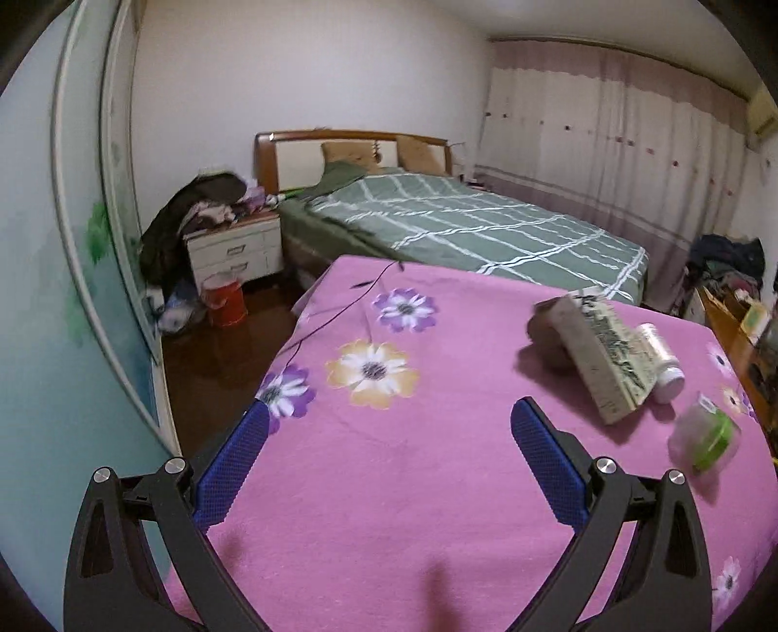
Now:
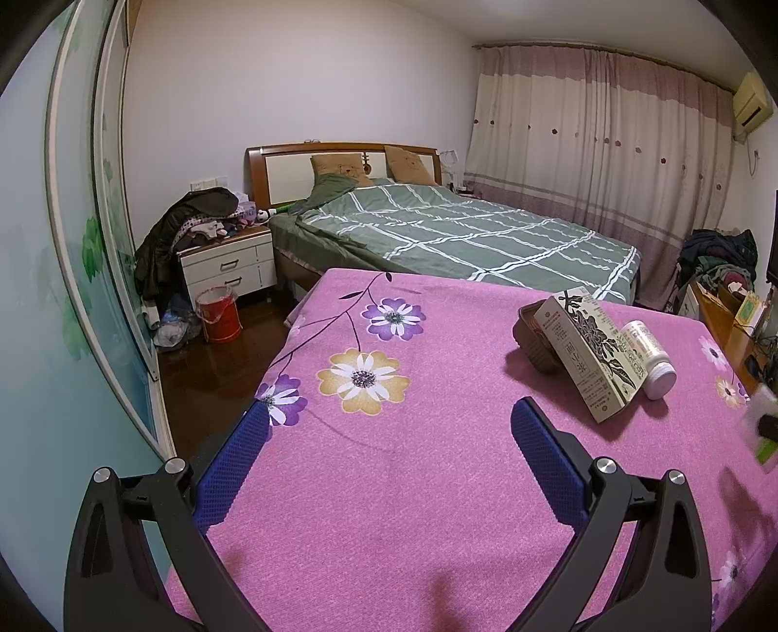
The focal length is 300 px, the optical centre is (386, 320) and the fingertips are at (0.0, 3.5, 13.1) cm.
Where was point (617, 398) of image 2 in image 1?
[628, 401]
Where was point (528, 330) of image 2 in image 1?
[542, 328]
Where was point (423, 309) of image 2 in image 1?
[436, 301]
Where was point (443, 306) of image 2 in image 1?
[452, 298]
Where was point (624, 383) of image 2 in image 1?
[635, 386]
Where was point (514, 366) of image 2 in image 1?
[526, 364]
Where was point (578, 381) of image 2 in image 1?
[590, 382]
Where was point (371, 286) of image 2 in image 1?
[383, 276]
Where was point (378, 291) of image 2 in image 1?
[389, 281]
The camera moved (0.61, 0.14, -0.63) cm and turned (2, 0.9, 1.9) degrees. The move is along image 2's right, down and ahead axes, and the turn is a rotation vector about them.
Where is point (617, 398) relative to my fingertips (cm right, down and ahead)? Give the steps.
In image 1: (628, 401)
Lens distortion: too large to triangulate
Depth by eye ~ 17.7 cm
Right of the camera ~ 18.1 cm
Down from the camera ~ 6.1 cm
From the fingertips = (right, down, depth) - fingertips = (18.1, 6.1, 17.7) - (0.0, 3.5, 13.1) = (18.1, 2.6, 4.6) cm
Is that point where the fingertips would close? no
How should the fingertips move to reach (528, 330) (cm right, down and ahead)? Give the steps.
In image 1: (542, 328)
Lens distortion: too large to triangulate
Depth by eye ~ 24.1 cm
Right of the camera ~ 12.4 cm
Down from the camera ~ 0.9 cm
From the fingertips = (right, down, depth) - fingertips = (12.4, 0.9, 24.1) - (0.0, 3.5, 13.1) = (12.4, -2.6, 11.0) cm
Is that point where the fingertips would close? no
